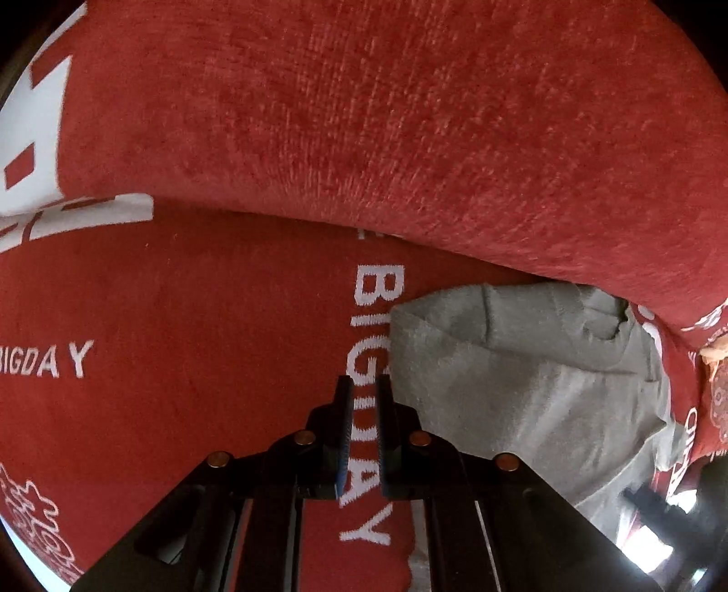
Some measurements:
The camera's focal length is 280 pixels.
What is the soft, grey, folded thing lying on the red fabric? A piece of grey cloth
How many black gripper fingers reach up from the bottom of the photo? There are two black gripper fingers.
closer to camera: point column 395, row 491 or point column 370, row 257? point column 395, row 491
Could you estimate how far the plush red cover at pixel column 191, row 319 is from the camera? 0.147 metres
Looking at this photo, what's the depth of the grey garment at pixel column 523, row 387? 0.167 metres
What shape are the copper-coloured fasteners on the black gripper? Round
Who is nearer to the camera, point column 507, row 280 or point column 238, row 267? point column 238, row 267
